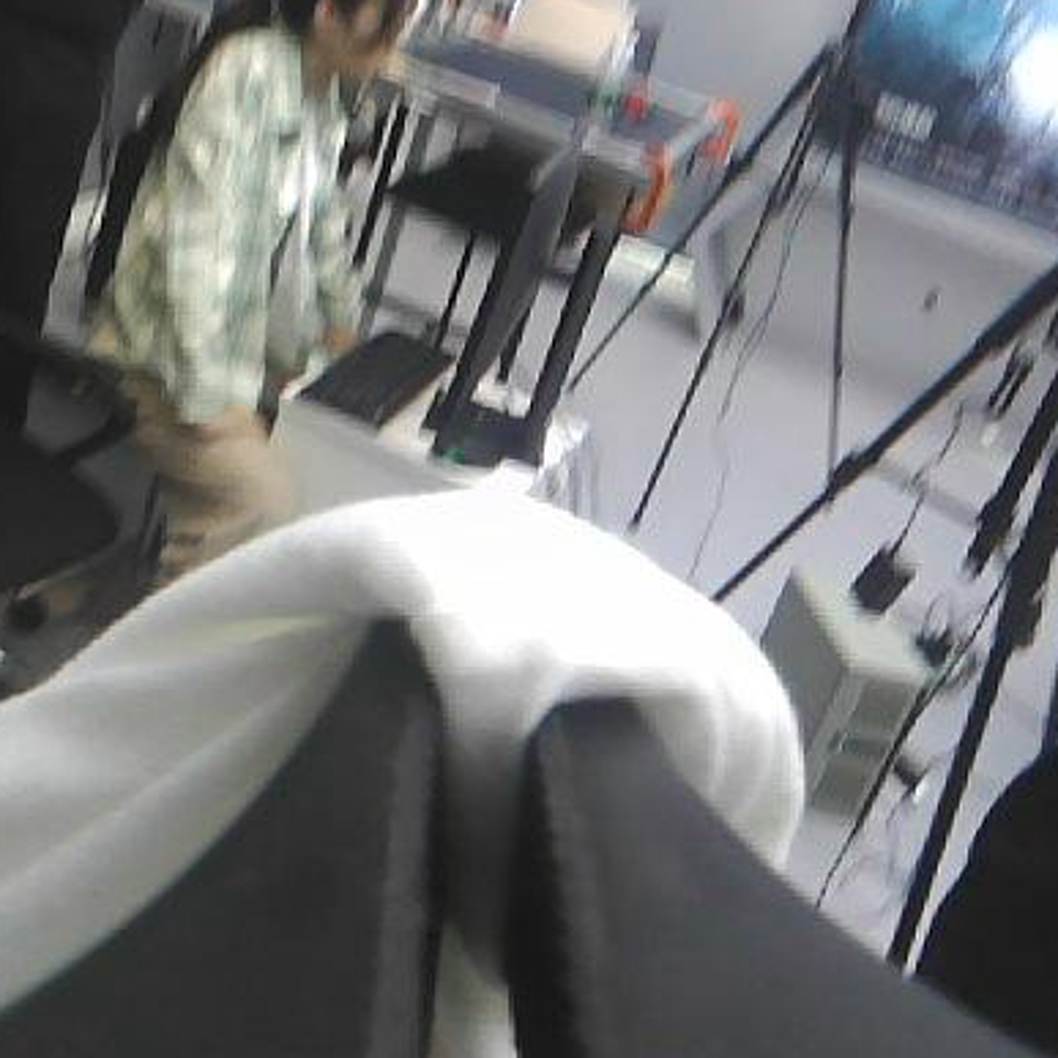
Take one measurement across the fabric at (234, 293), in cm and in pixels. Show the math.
Physical span: about 52.1 cm
Edge pixels: (193, 418), (304, 84)
Apparent span = sqrt((304 - 193)^2 + (418 - 84)^2) = 352 px
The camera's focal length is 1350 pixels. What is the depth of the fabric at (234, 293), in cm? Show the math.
Depth = focal length * physical span / apparent span = 1350 * 52.1 / 352 = 199.8 cm
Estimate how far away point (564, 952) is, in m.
0.070
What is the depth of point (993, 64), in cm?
448.1
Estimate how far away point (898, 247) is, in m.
4.699
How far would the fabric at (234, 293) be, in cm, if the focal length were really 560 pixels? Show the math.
Depth = focal length * physical span / apparent span = 560 * 52.1 / 352 = 82.9 cm
